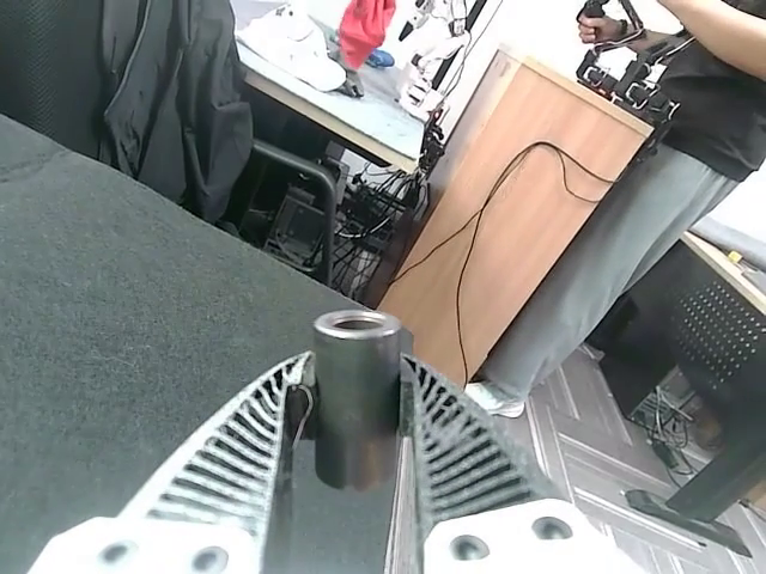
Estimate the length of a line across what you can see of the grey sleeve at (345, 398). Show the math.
Real size ~ 2.0 cm
Edge pixels: (315, 397), (399, 402)
Size in the image = sqrt((399 - 315)**2 + (402 - 397)**2) = 84 px
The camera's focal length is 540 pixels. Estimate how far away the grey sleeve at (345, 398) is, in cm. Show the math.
Depth = focal length * real size / size in the image = 540 * 2.0 / 84 = 12.9 cm
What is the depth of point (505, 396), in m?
1.76
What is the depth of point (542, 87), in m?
1.31
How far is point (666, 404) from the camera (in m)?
2.20
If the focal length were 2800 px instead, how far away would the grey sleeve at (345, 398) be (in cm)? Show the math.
Depth = focal length * real size / size in the image = 2800 * 2.0 / 84 = 66.7 cm
